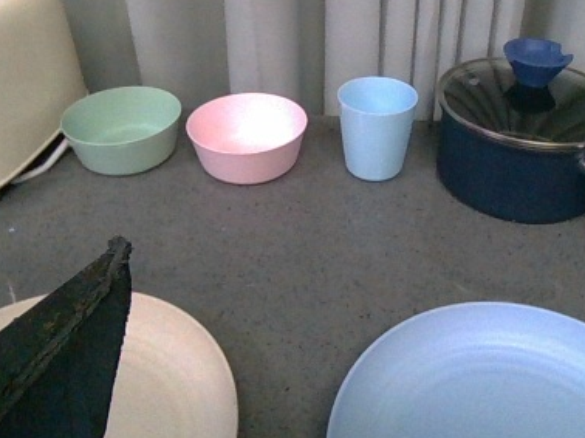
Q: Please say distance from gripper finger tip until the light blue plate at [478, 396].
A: 0.334 m
